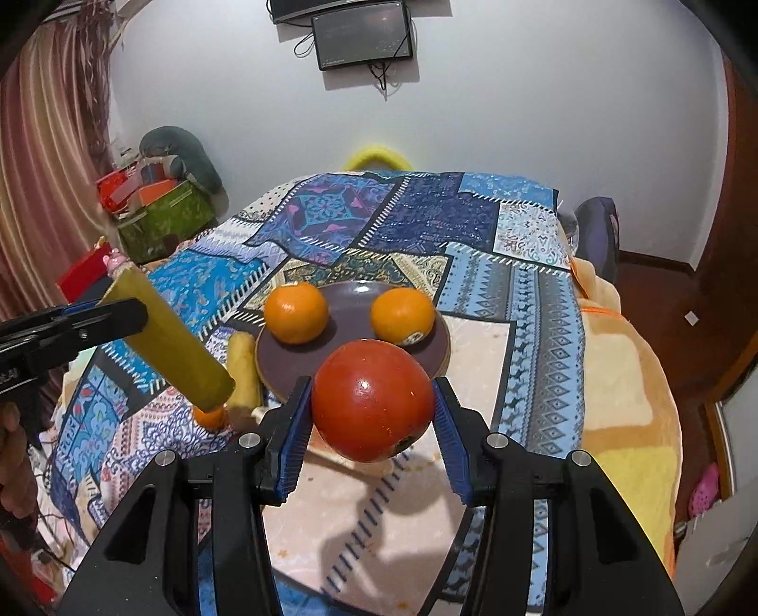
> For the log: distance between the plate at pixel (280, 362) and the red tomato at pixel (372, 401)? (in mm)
Roughly 210 mm.
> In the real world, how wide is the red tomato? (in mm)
My estimate is 44 mm.
